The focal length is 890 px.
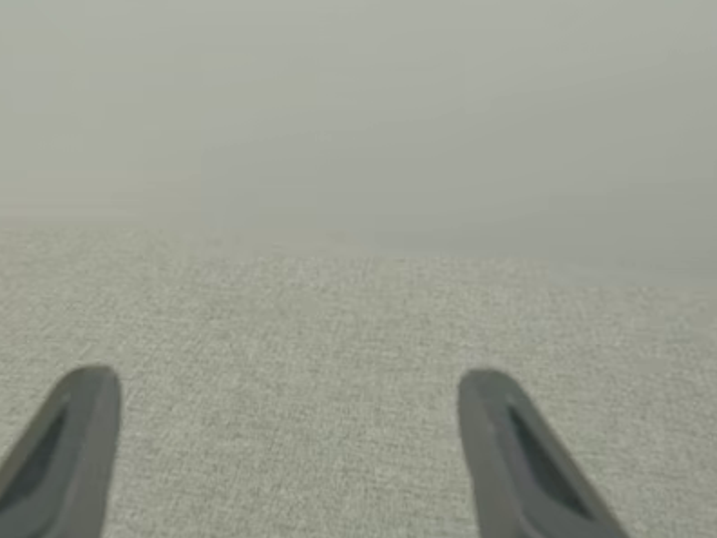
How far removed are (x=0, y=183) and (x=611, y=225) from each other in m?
0.51

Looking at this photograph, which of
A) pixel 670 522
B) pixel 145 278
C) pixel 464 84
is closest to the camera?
pixel 670 522

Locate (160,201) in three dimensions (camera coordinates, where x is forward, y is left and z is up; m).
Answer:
(0.750, 0.167, 0.056)

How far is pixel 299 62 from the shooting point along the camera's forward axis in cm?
68.0

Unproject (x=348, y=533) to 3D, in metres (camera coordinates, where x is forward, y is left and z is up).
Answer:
(0.240, 0.003, -0.072)

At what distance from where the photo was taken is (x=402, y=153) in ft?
2.29

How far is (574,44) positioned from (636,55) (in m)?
0.04

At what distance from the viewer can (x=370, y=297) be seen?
0.37 metres

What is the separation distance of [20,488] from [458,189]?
2.086 ft

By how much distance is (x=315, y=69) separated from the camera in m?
0.68

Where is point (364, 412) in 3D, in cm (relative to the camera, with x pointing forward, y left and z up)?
(29.1, -0.2, -4.7)

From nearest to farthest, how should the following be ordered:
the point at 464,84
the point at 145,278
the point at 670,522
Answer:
1. the point at 670,522
2. the point at 145,278
3. the point at 464,84

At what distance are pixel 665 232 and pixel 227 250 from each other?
1.301ft

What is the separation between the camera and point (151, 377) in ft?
1.01

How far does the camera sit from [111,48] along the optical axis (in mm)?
702

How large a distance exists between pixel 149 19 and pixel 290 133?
0.448ft

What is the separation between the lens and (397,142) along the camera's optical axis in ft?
2.28

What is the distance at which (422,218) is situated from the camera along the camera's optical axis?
0.72 metres

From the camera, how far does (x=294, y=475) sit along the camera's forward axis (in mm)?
261

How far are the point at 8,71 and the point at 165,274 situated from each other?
0.42 m

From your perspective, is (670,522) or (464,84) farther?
(464,84)
